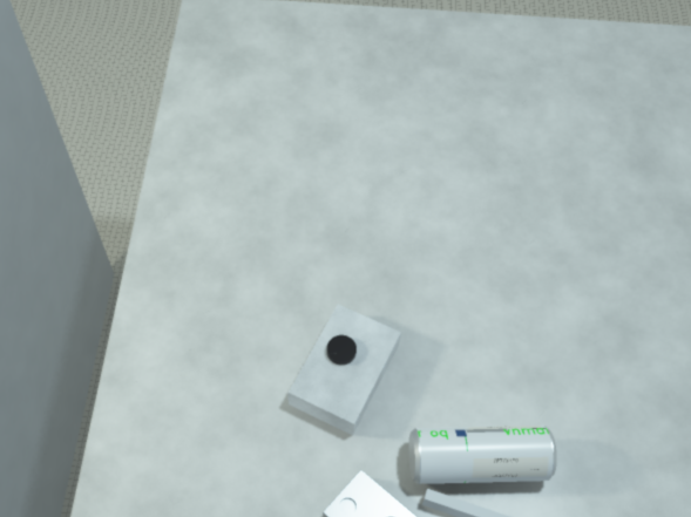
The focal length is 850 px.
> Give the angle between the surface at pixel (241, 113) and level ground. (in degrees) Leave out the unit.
0
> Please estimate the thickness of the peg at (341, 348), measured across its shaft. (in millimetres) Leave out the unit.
31
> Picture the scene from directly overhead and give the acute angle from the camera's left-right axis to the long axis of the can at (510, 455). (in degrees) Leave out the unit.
3
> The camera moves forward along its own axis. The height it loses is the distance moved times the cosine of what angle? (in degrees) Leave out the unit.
31
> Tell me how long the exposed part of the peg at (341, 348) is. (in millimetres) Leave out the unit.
8
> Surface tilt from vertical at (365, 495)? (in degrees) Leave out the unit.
90
